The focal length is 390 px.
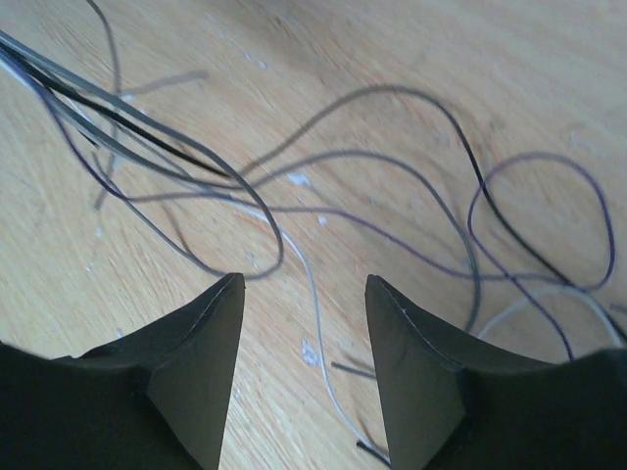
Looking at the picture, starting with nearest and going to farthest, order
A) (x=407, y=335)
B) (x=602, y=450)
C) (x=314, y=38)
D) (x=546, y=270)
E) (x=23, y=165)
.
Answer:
1. (x=602, y=450)
2. (x=407, y=335)
3. (x=546, y=270)
4. (x=314, y=38)
5. (x=23, y=165)

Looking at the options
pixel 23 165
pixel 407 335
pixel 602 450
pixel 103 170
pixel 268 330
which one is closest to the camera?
pixel 602 450

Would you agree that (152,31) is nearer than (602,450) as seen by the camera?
No

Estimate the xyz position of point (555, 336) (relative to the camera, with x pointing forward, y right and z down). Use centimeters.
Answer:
(20.3, 12.8, 5.3)

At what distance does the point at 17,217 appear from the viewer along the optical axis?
32.9 cm

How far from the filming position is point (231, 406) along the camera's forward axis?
23.9 cm

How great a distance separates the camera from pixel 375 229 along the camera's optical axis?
24.4cm

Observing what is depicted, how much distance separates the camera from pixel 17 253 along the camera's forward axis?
12.55 inches

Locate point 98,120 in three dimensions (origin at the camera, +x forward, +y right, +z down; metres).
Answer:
(0.334, -0.191, -0.102)

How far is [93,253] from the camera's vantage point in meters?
0.298

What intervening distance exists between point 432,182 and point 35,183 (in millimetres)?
333

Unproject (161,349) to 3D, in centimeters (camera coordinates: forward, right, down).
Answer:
(7.7, -3.1, 2.2)

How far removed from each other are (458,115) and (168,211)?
21.6 cm

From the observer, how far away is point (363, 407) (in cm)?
21.9

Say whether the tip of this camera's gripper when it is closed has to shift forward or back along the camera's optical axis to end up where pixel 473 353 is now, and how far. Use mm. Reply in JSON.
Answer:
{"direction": "back", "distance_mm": 76}

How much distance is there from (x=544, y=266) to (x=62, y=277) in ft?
1.110

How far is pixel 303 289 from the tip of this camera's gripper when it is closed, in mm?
98

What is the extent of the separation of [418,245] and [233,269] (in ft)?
0.404

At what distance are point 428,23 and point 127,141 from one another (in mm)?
252

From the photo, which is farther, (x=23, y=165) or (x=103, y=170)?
(x=23, y=165)

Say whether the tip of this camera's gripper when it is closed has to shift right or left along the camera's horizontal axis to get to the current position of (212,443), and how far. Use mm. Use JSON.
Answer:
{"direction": "left", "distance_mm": 23}

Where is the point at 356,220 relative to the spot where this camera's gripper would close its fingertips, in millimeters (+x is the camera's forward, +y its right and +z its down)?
(100, 32, -29)

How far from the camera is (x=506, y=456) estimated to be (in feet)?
0.158

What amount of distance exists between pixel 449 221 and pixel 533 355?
0.086m

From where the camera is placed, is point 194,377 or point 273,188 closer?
point 194,377

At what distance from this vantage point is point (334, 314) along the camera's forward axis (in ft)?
0.777

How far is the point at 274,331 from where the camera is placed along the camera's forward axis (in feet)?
0.800
